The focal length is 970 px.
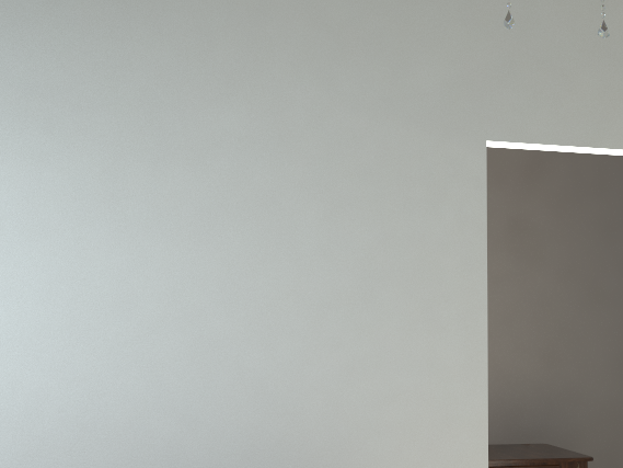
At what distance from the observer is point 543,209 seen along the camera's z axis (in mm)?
5470

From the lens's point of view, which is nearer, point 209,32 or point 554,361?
point 209,32

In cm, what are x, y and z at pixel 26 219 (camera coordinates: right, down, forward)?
(-95, -5, 329)

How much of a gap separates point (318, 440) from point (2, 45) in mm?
1734

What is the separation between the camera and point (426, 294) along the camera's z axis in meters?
3.57

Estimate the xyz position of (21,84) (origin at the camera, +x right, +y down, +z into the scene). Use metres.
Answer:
(-0.98, -0.51, 3.32)

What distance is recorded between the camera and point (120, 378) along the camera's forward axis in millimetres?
3316

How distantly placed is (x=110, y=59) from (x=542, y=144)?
5.43ft

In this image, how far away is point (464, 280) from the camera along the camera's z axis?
3611 millimetres

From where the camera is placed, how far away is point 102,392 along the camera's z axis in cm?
330

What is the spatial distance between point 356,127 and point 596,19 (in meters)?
1.12

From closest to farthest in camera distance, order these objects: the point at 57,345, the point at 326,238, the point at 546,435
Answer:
the point at 57,345 → the point at 326,238 → the point at 546,435

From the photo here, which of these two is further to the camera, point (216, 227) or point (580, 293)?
point (580, 293)

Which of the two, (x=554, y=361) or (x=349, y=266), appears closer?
(x=349, y=266)

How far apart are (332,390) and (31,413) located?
1.01m

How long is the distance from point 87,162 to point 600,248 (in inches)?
129

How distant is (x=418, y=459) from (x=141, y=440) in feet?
3.21

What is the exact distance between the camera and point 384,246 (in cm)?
355

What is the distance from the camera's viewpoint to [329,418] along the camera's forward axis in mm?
3460

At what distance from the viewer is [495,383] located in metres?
5.33

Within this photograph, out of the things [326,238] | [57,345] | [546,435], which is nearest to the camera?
[57,345]

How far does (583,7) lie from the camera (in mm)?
3813

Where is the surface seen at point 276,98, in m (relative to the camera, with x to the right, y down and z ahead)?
(-0.13, -0.49, 3.51)
